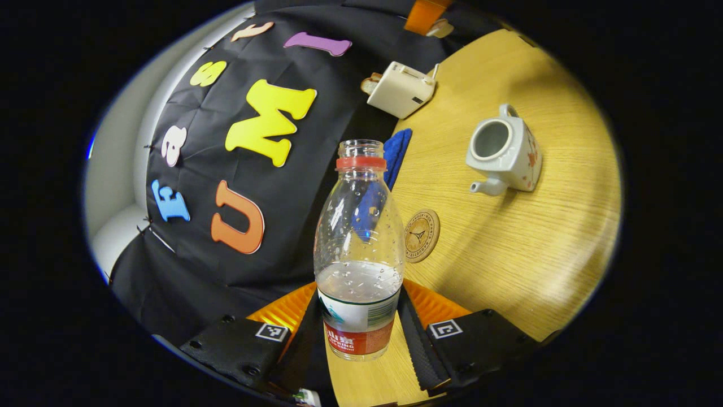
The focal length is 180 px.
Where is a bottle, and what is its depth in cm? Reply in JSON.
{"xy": [360, 229], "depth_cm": 9.5}
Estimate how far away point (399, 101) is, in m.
0.426
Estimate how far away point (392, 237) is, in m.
0.100
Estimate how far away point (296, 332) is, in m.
0.069
